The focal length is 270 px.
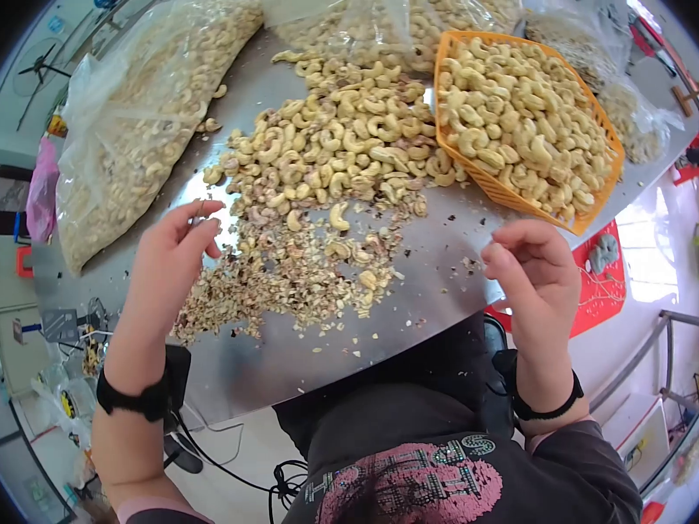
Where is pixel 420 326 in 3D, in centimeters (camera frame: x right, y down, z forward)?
(7.0, 6.4, 25.7)

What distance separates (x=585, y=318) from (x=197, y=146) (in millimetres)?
782

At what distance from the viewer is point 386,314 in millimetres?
262

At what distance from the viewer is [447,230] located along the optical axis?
256mm

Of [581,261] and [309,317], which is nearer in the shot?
[309,317]

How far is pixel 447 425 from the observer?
28.2cm

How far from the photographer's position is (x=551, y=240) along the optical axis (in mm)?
134

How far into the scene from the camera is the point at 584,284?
1.360 ft

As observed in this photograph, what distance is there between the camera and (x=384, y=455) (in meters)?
0.22

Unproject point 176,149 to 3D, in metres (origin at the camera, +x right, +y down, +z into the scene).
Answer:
(-0.226, -0.149, 0.276)

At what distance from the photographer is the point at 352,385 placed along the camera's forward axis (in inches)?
14.33

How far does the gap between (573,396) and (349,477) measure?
242mm

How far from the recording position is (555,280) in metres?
0.14

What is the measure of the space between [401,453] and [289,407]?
0.23 metres

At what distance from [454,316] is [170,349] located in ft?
0.95

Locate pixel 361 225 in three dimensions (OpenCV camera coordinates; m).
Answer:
(0.011, -0.037, 0.267)

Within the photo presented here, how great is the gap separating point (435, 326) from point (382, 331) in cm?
5.4

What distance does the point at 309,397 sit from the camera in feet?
1.22

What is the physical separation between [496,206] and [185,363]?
0.37 metres
